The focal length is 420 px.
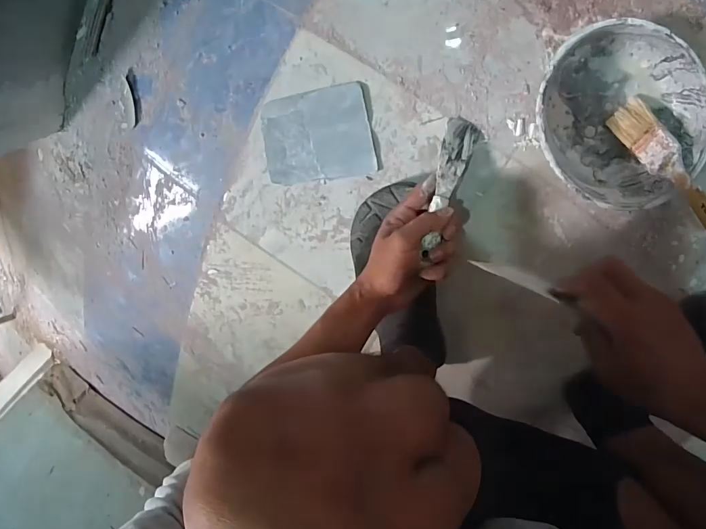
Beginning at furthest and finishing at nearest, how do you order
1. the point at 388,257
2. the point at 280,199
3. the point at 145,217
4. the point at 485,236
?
the point at 145,217 → the point at 280,199 → the point at 485,236 → the point at 388,257

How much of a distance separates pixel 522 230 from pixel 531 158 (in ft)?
0.30

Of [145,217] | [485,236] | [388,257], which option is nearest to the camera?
[388,257]

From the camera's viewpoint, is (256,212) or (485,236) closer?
(485,236)

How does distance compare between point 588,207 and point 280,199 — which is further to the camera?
point 280,199

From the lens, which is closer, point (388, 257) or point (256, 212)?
point (388, 257)

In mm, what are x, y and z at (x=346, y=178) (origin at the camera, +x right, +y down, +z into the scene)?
(-9, -106, 512)

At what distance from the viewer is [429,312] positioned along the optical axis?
20.09 inches

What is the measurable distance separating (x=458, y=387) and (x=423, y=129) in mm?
384

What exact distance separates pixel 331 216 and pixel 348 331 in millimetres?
183

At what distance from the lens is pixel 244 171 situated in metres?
0.56

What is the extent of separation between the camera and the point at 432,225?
42.1 cm

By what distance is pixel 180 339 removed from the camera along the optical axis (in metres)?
0.77

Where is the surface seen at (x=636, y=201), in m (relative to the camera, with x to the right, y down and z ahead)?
(0.290, -0.063, 0.355)

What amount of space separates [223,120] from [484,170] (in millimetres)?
356

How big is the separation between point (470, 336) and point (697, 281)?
34.0 cm

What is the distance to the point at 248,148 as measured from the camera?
538 millimetres

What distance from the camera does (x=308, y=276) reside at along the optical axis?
23.75 inches

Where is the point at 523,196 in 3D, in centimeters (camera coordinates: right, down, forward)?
(20.0, -8.0, 45.7)

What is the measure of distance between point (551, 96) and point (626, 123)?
0.09 metres

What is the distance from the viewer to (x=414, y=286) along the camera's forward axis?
0.44 meters

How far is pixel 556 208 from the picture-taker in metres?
0.45

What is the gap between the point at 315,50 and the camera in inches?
17.98
